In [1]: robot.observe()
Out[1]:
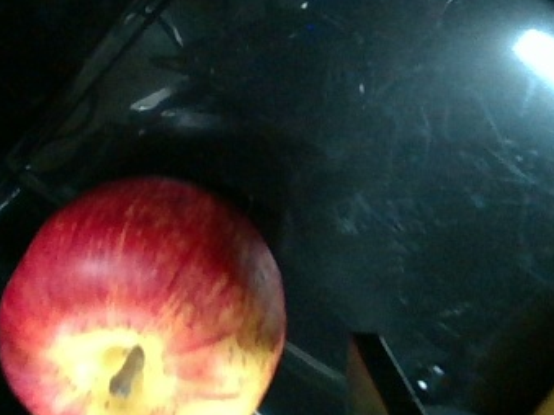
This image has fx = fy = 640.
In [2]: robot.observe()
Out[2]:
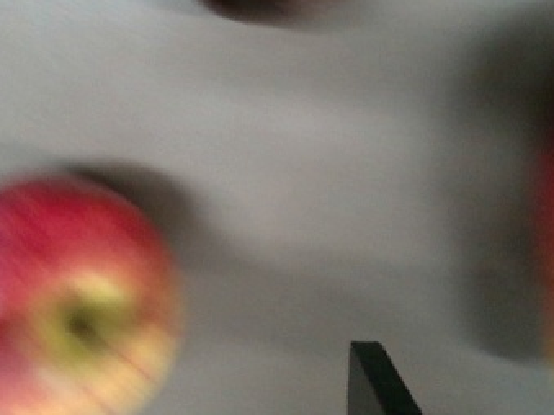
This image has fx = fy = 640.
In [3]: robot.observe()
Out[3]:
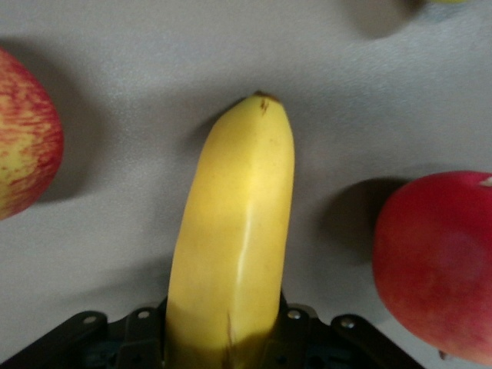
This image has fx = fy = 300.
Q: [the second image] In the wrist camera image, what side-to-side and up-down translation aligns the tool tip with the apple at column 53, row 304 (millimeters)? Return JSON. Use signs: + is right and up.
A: {"right_mm": -31, "up_mm": 14}
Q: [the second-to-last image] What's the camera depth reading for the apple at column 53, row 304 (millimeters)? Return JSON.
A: {"answer_mm": 178}
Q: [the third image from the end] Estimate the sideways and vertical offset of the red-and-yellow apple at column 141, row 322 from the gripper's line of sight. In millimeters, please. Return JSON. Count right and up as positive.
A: {"right_mm": -3, "up_mm": 23}
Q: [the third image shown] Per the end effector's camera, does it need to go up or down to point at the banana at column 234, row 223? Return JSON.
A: {"answer": "up"}
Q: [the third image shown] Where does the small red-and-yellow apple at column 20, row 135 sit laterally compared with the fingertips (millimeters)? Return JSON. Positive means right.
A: {"right_mm": -58}
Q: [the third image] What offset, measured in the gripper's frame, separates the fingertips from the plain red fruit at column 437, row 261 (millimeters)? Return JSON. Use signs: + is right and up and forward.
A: {"right_mm": 75, "up_mm": 43, "forward_mm": -61}
